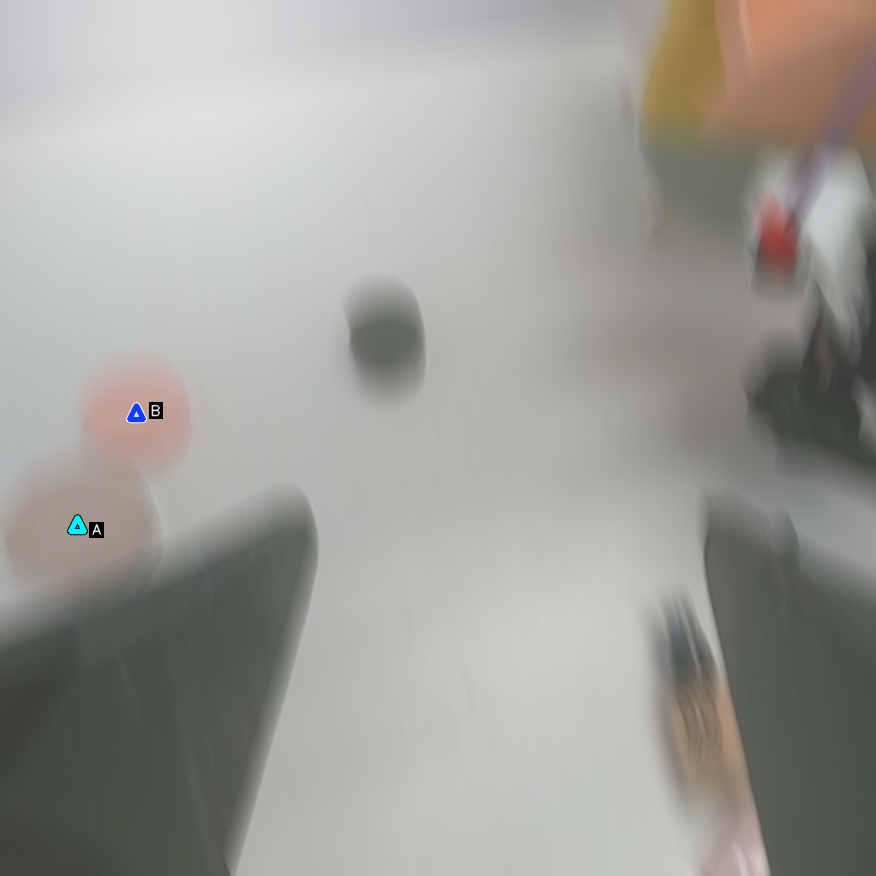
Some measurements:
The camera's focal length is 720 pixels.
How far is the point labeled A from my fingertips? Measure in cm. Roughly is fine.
30 centimeters
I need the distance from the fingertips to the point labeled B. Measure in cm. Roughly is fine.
33 centimeters
